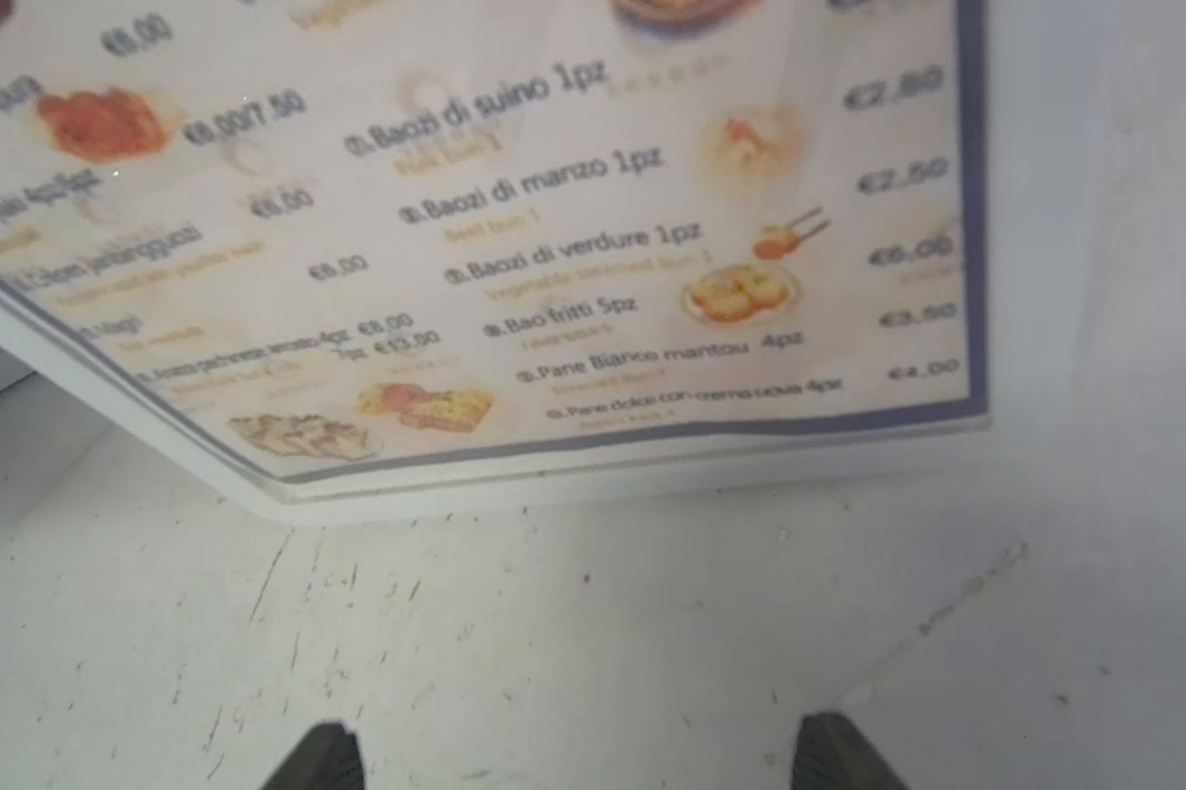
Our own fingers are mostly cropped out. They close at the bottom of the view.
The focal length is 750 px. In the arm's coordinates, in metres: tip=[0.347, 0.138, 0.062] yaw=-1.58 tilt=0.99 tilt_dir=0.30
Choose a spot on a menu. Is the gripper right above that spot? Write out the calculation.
Menu: at (398, 34)
Spot straight below the gripper: (683, 753)
Error right in the image ≈ 0.000 m
Error up in the image ≈ 0.068 m
Image right, in the arm's axes = (cos(yaw), sin(yaw)) = (cos(-1.58), sin(-1.58)) = (-0.009, -1.000)
Image up, in the arm's axes = (-sin(yaw), cos(yaw)) = (1.000, -0.009)
Move = error right · image right + error up · image up = 0.000 · (-0.009, -1.000) + 0.068 · (1.000, -0.009) = (0.068, -0.001) m
Goal = tip + move = (0.347, 0.138) + (0.068, -0.001) = (0.415, 0.137) m
Length of the move = √(0.068² + (-0.001)²) = 0.068 m
Lined up (within 0.02 m)? 0.068 ≥ 0.02, so no
